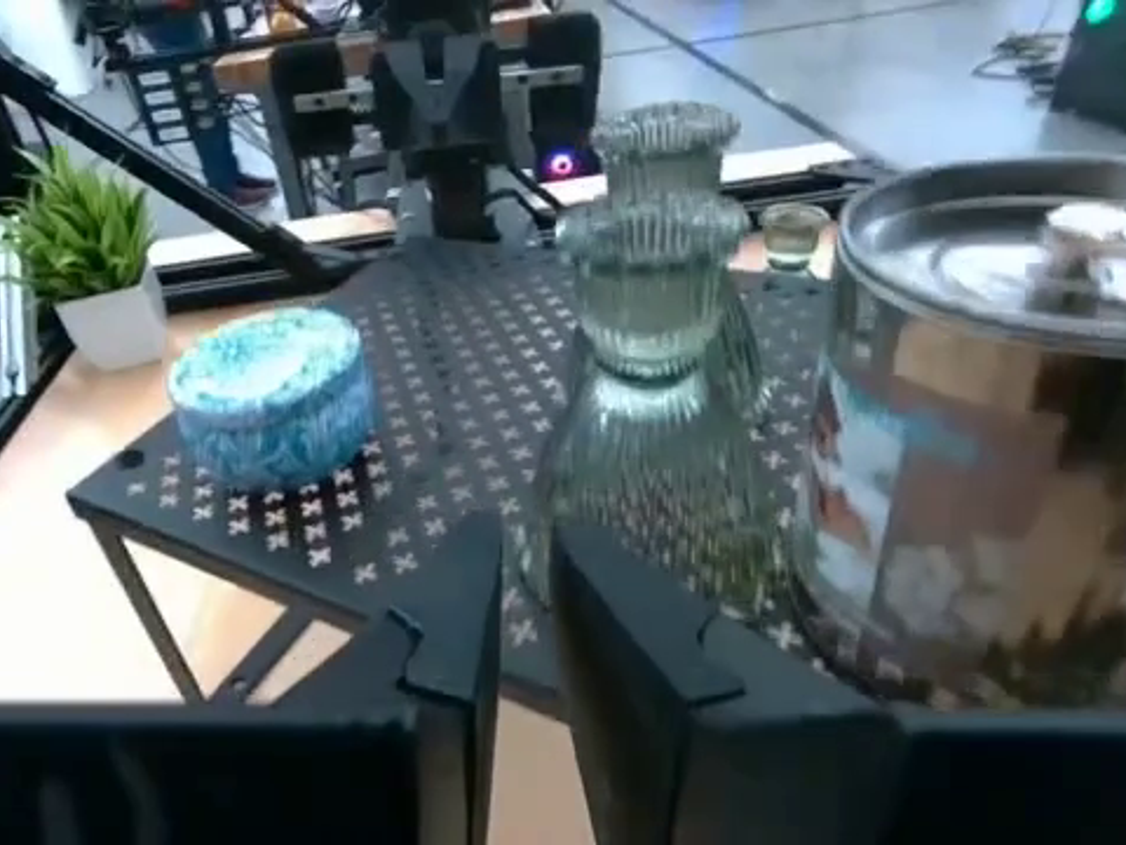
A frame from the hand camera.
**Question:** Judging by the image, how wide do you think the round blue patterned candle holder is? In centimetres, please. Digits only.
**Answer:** 6

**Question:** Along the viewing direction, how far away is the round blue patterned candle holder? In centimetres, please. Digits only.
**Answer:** 22

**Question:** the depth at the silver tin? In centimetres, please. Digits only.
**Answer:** 12

